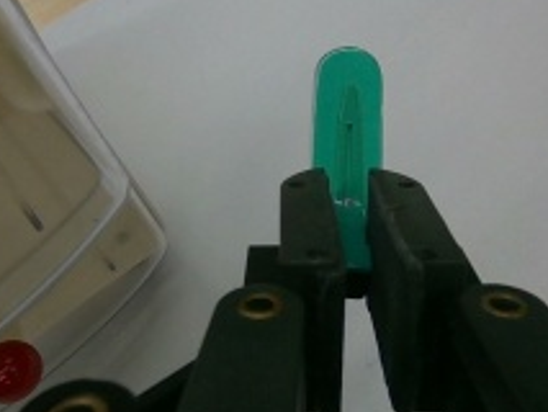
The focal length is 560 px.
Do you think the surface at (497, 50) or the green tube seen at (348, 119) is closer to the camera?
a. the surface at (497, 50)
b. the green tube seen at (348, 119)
b
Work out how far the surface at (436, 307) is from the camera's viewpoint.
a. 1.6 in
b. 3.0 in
b
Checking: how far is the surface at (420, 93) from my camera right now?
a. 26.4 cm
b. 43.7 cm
a
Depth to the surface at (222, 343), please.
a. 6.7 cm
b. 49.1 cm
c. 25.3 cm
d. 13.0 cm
a
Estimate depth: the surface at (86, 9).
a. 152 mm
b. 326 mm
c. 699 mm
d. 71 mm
b
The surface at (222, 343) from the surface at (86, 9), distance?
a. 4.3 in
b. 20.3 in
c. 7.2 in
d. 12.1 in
d
